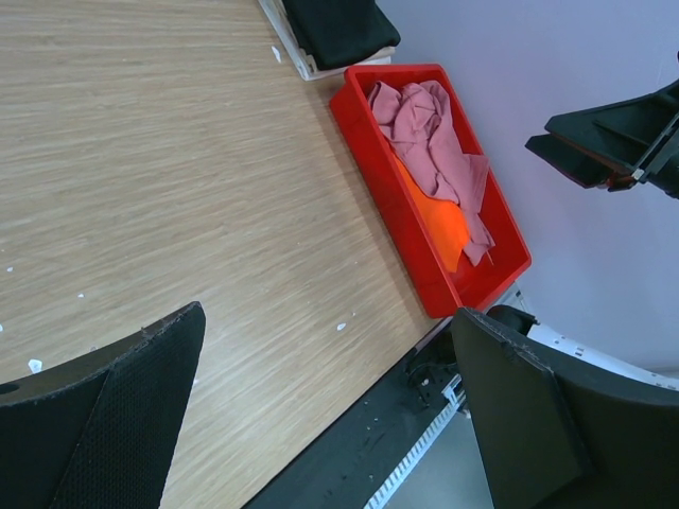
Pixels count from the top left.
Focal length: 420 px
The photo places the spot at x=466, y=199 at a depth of 0.813 m.
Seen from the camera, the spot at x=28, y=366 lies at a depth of 0.355 m.
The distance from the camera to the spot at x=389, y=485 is 0.551 m.
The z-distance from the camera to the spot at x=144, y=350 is 0.101 m.
